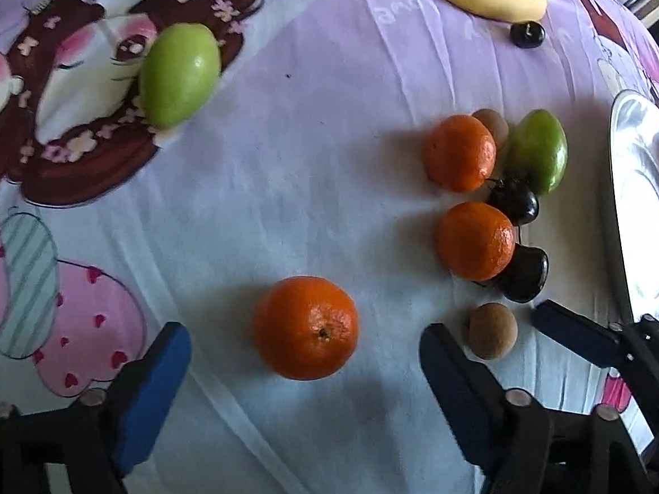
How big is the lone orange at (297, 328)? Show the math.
Actual size ~ 3.9 cm
Endpoints: (251, 328), (359, 328)
Size in the image = 359 - 251 = 108 px
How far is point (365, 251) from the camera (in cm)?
14.8
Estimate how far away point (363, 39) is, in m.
0.17
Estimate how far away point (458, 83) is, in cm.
17.2
